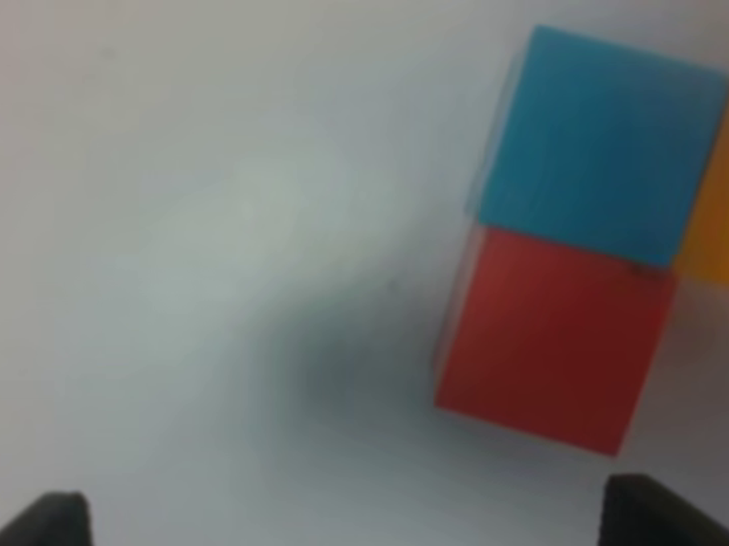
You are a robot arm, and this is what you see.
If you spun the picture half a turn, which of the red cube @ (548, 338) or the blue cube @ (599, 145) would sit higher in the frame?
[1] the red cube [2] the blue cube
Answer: [1] the red cube
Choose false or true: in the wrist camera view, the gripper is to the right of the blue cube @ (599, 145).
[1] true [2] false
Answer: [2] false
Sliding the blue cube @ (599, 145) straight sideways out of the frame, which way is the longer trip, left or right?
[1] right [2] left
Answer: [2] left
